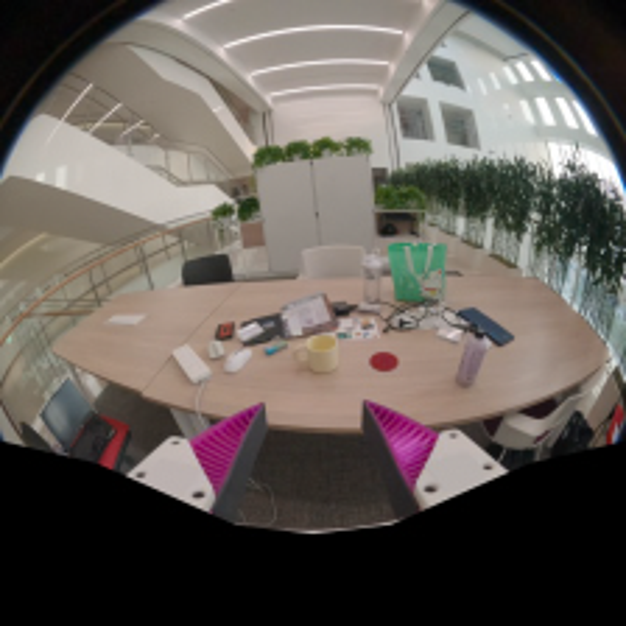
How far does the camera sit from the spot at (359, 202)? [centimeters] 314.1 cm
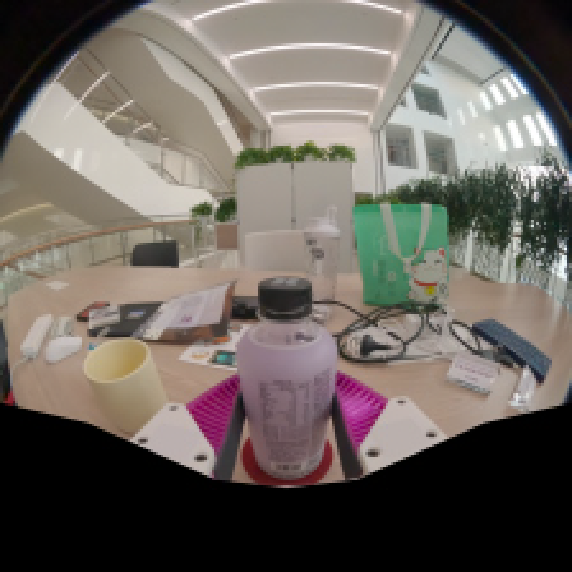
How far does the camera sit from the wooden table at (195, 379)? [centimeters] 28.1 cm
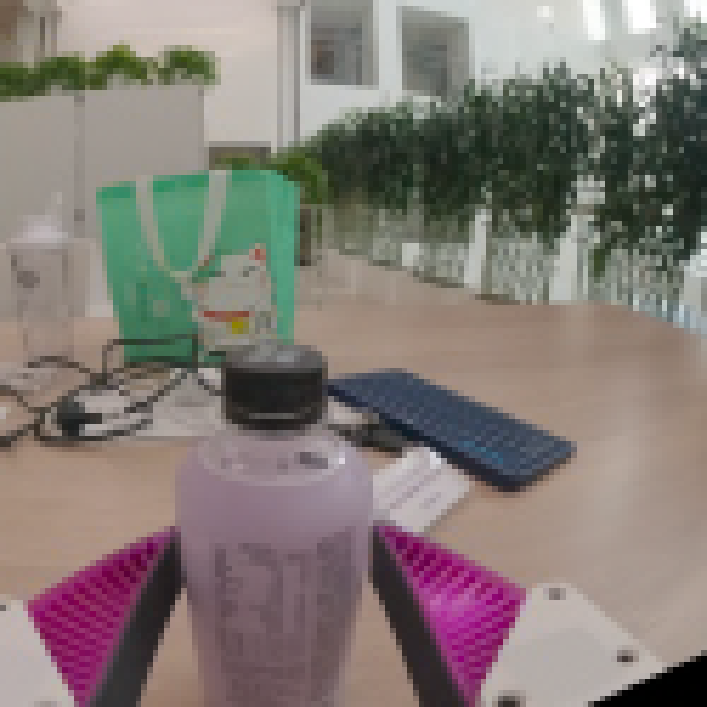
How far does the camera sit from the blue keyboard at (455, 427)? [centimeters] 49.1 cm
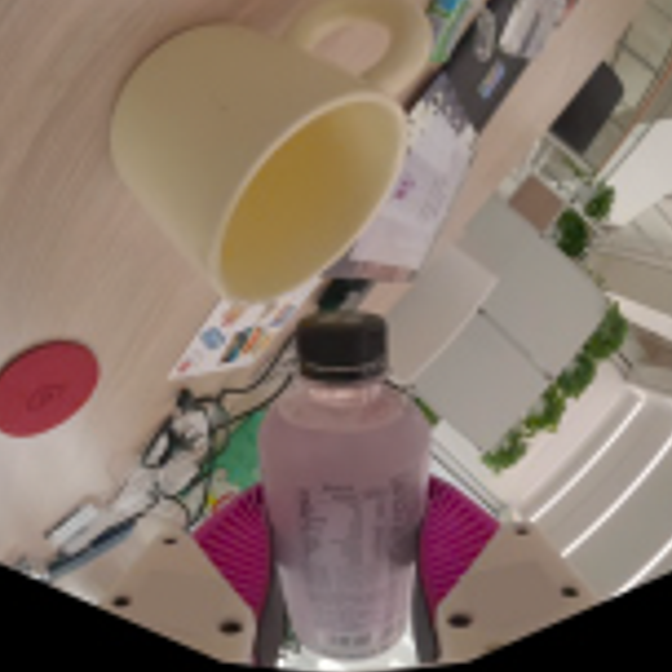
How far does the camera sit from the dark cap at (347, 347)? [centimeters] 9.9 cm
